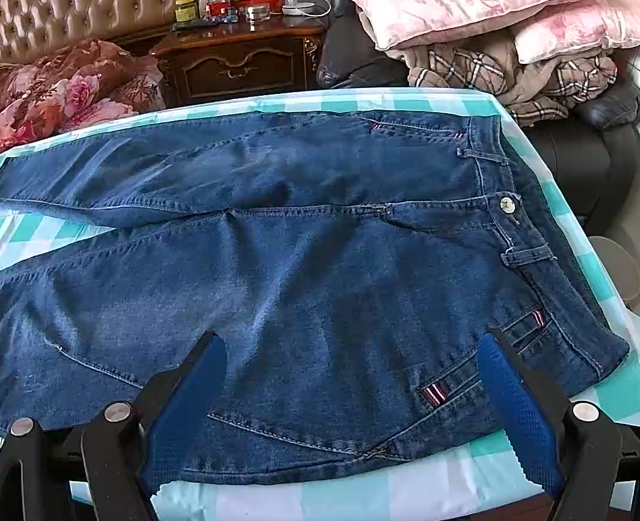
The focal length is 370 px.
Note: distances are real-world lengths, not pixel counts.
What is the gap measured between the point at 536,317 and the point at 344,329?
155 millimetres

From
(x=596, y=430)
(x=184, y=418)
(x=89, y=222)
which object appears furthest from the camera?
(x=89, y=222)

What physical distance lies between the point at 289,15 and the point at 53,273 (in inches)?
46.13

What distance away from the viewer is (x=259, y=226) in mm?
357

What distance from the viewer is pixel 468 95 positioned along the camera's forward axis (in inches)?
21.22

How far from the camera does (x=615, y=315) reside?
0.252m

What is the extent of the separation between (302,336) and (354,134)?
0.937ft

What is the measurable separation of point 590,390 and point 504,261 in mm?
135

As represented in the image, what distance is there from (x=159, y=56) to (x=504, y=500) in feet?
4.358

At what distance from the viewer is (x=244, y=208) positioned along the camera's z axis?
36.7cm

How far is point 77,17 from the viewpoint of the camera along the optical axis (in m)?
1.109

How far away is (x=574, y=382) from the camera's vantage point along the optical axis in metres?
0.219

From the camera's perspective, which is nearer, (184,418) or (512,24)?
(184,418)

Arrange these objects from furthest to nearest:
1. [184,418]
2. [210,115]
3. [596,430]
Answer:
1. [210,115]
2. [184,418]
3. [596,430]

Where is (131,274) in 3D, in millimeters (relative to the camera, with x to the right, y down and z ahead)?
(-189, 16, 338)

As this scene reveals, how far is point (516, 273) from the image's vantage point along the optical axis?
0.283 m

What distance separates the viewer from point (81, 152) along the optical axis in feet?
1.740

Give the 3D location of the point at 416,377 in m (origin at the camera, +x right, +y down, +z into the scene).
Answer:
(0.066, 0.082, 0.244)

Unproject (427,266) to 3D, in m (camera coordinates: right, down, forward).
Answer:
(0.090, 0.005, 0.302)

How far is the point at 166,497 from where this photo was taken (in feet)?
0.681

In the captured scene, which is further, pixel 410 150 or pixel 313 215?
pixel 410 150

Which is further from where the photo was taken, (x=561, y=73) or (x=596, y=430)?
(x=561, y=73)

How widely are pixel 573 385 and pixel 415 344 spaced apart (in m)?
0.128
